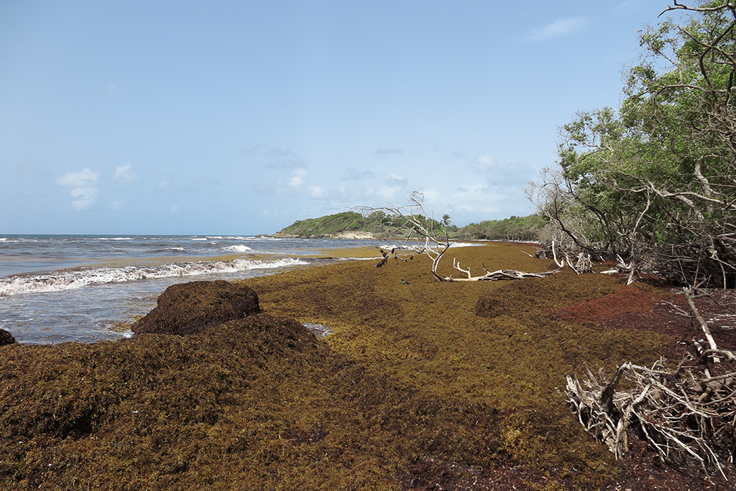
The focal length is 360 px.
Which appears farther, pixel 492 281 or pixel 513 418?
pixel 492 281

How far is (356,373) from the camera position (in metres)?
4.84

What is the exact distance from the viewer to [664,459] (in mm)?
3025

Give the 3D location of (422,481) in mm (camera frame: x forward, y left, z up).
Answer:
(2889, -439, -1890)

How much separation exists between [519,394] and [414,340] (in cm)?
256

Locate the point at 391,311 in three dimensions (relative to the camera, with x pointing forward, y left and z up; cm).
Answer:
(905, -58, -166)

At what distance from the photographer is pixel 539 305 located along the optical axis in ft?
27.7

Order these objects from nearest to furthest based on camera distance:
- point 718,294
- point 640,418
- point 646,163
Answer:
point 640,418 < point 718,294 < point 646,163

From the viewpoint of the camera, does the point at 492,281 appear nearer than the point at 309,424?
No

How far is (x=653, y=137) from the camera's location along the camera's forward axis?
38.2 feet

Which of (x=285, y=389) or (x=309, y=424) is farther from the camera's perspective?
(x=285, y=389)

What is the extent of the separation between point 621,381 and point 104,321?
391 inches

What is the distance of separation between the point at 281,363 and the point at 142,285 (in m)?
11.6

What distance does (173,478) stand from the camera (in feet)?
8.94

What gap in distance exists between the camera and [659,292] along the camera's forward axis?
8883mm

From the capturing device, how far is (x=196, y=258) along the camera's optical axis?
2486 cm

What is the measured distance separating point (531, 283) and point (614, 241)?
891 cm

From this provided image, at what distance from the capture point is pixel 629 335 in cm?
605

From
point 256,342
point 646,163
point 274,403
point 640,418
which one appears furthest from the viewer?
point 646,163

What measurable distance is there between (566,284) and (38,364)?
11263 mm

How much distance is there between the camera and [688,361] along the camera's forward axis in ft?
15.4

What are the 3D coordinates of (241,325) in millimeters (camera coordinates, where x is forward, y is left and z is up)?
(5391, 1885, -1187)

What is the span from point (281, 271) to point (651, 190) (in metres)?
15.7
